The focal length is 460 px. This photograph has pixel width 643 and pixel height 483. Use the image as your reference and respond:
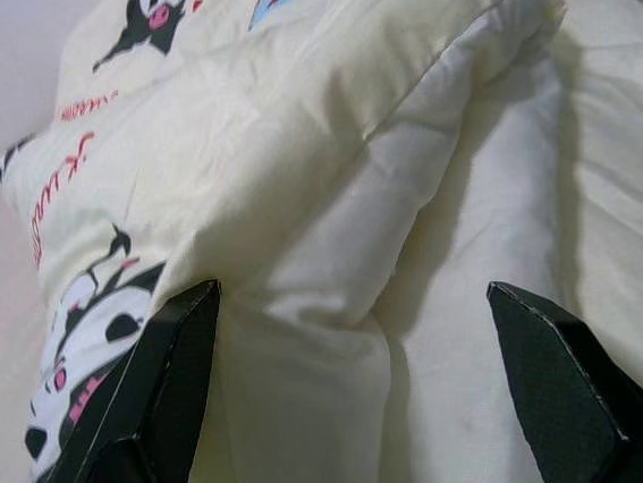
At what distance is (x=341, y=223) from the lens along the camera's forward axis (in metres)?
0.132

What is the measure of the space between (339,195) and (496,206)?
0.078 m

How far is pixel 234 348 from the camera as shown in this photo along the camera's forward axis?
0.108 meters

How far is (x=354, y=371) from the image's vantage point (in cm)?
12.3

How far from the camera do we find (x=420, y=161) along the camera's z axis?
5.94 inches

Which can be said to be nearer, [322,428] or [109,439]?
[109,439]

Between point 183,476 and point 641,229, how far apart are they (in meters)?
0.189

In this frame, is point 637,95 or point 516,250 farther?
point 637,95

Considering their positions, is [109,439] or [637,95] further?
[637,95]

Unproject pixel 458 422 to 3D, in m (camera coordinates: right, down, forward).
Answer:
(0.039, 0.051, 0.130)

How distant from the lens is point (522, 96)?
0.228 metres

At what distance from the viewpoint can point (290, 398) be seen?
0.109 m

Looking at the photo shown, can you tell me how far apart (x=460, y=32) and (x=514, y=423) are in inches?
5.60

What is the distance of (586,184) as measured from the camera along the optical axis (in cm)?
20.0

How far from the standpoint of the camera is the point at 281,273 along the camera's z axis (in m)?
0.121

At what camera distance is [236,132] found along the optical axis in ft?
0.798

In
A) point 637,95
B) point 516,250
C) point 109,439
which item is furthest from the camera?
point 637,95

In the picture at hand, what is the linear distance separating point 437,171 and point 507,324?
0.082m

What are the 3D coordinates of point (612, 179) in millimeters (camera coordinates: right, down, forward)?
(127, -27, 200)

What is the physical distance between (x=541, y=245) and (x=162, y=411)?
14.6cm

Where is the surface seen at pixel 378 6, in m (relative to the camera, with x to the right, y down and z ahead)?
(0.021, -0.089, 0.172)

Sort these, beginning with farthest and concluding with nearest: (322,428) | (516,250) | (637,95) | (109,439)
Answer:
(637,95) > (516,250) > (322,428) > (109,439)
